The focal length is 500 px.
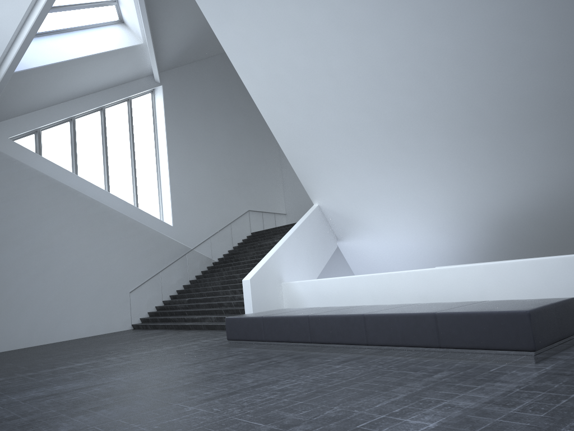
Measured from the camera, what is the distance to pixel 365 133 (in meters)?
13.1

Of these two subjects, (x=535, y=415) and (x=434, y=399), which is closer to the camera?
(x=535, y=415)

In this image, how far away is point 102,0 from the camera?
15.5 m

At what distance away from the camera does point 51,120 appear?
1594 cm

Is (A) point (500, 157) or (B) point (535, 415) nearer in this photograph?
(B) point (535, 415)

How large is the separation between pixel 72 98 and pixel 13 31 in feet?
15.8

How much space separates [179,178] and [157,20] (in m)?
6.26

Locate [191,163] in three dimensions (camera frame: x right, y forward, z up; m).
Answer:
(-4.08, 21.25, 2.24)

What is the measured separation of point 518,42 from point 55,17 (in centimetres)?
1259

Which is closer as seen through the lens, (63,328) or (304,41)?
(304,41)

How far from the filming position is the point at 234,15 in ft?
39.7

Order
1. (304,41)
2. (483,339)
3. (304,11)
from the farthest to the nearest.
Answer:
1. (304,41)
2. (304,11)
3. (483,339)

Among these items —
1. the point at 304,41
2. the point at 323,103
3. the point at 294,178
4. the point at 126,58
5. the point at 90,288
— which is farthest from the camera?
the point at 294,178

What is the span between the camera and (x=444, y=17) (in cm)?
902

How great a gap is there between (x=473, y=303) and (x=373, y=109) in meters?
6.48

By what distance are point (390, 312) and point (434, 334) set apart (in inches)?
32.9

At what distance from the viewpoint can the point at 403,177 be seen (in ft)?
45.0

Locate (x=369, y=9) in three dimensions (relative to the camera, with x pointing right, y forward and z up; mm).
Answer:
(1629, 9791, 4047)

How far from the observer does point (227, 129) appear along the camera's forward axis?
23.8 meters

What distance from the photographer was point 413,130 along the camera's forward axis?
11.9 m

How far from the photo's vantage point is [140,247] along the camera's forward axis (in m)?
18.2

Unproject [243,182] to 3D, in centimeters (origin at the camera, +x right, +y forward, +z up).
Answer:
(-212, 2423, 160)

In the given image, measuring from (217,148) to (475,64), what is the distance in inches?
592
